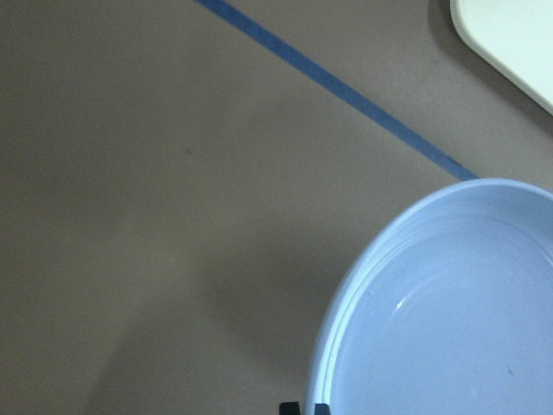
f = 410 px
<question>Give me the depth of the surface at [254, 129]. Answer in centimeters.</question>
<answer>23.5 cm</answer>
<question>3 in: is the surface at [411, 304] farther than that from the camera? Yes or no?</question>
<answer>yes</answer>
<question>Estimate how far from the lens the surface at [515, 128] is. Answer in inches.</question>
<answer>11.4 in</answer>
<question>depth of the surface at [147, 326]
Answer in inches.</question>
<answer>8.8 in</answer>
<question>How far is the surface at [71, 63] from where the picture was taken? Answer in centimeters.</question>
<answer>20.8 cm</answer>
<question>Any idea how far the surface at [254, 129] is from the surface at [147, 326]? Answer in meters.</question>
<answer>0.126 m</answer>
